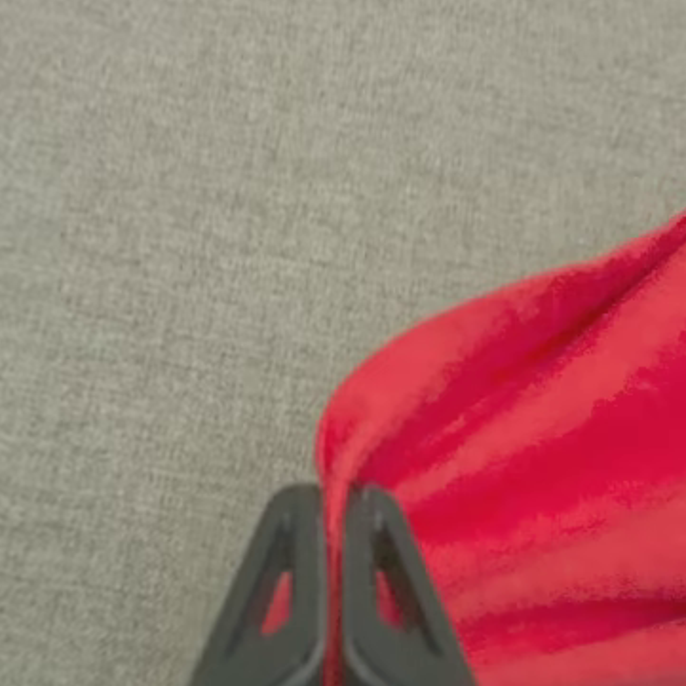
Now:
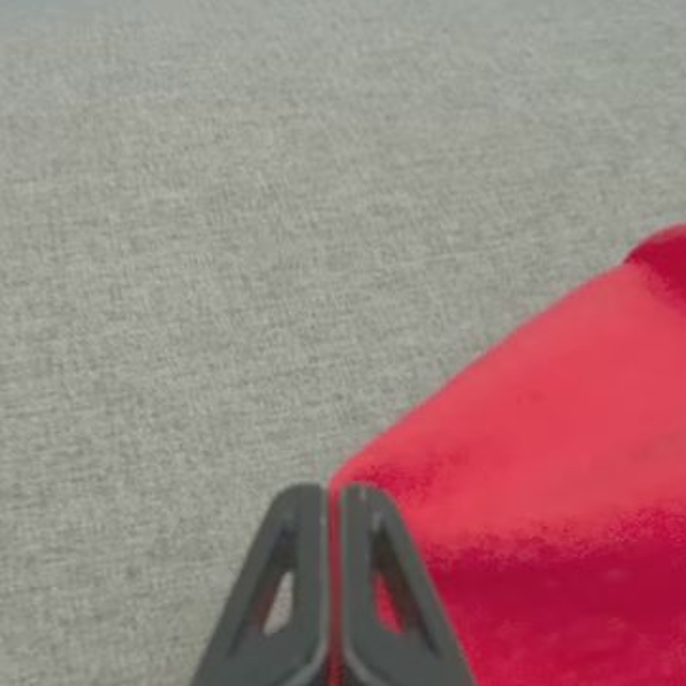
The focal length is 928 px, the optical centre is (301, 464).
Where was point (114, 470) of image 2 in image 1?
[601, 10]
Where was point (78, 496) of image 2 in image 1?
[575, 14]
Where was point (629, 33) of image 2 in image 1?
out of view
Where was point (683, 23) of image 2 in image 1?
out of view
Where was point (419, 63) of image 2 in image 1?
out of view
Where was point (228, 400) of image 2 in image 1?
out of view
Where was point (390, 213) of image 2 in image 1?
out of view
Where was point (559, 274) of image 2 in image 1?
out of view
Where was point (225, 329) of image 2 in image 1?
out of view
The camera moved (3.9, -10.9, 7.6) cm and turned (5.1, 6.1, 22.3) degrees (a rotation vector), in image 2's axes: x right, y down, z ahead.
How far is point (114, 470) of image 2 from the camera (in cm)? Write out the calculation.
Match in image 1: (601, 10)
Lens distortion: small
With the camera's turn undone = (601, 10) rotated by (-5.1, -6.1, -22.3) degrees = (322, 58)
Parallax in y = 58 - 470 = -412 px
Pixels from centre = 58 - 464 = -406 px
Depth = (focal length × move down - pixels from centre × move ahead) / parallax = (928 × (-10.9) - (-406) × 7.6) / (-412) = (-10115.2 - (-3085.6)) / (-412) = -7029.6 / (-412) = 17.1 cm
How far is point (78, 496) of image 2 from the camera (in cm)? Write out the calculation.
Match in image 1: (575, 14)
Lens distortion: small
With the camera's turn undone = (575, 14) rotated by (-5.1, -6.1, -22.3) degrees = (301, 69)
Parallax in y = 69 - 496 = -427 px
Pixels from centre = 69 - 464 = -395 px
Depth = (focal length × move down - pixels from centre × move ahead) / parallax = (928 × (-10.9) - (-395) × 7.6) / (-427) = (-10115.2 - (-3002)) / (-427) = -7113.2 / (-427) = 16.7 cm
